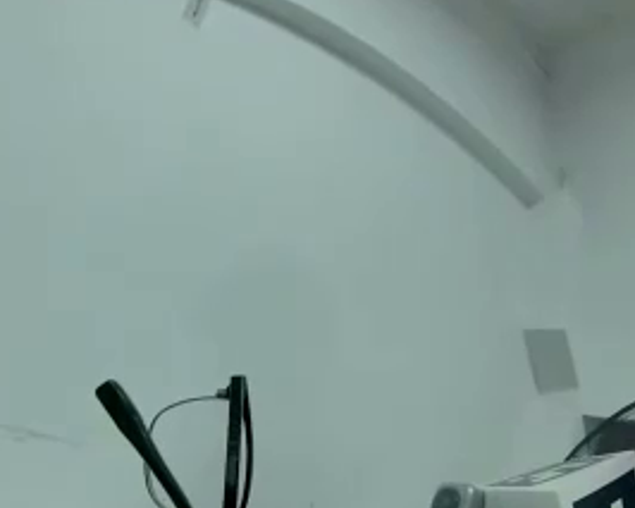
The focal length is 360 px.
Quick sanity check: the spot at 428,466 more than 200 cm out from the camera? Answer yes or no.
No
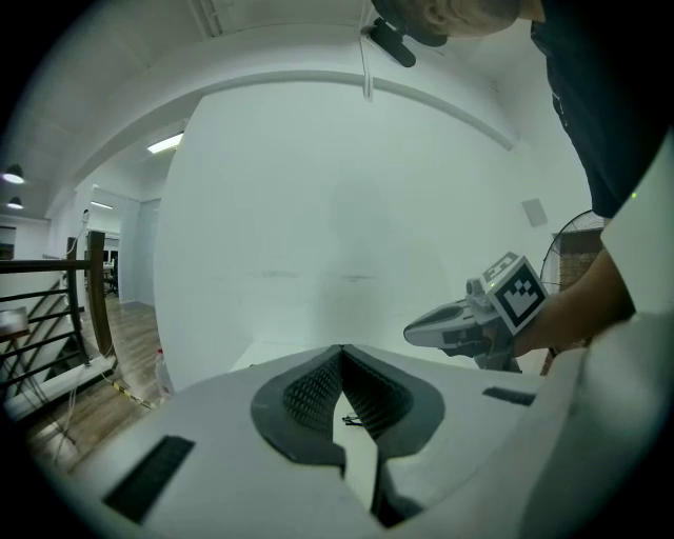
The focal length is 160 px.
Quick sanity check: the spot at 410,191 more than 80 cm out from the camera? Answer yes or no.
No
